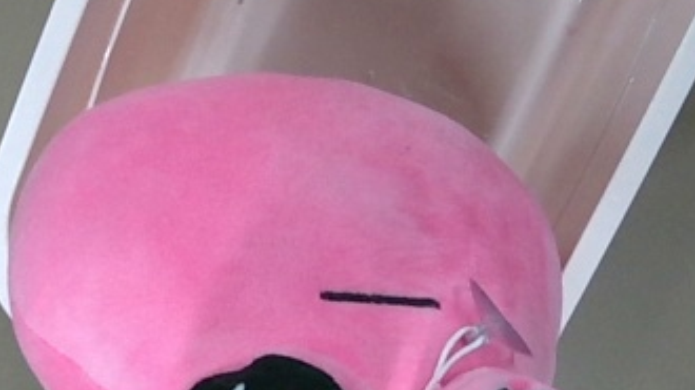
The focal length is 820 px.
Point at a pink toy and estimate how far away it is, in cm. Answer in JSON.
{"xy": [287, 285], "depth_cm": 19.7}
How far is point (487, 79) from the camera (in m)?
0.46
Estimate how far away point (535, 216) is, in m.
0.22
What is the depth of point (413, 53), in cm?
45.5
